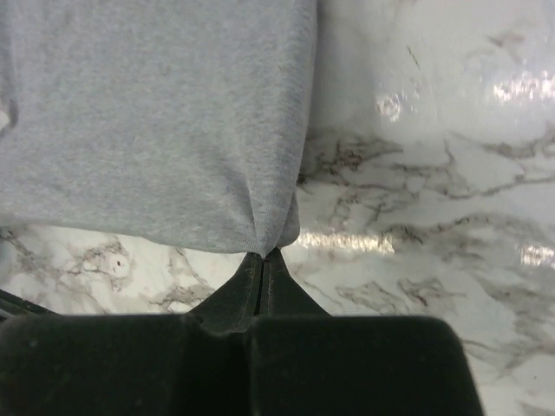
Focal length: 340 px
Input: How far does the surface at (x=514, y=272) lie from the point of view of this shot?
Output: 17.3 centimetres
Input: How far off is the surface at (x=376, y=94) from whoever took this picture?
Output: 19.2 centimetres
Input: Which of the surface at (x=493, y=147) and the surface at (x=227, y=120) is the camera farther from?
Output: the surface at (x=227, y=120)
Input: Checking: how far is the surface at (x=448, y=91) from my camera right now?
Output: 17.4 centimetres
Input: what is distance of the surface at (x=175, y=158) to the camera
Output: 26.5 centimetres
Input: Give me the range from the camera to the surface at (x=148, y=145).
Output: 27.8 centimetres
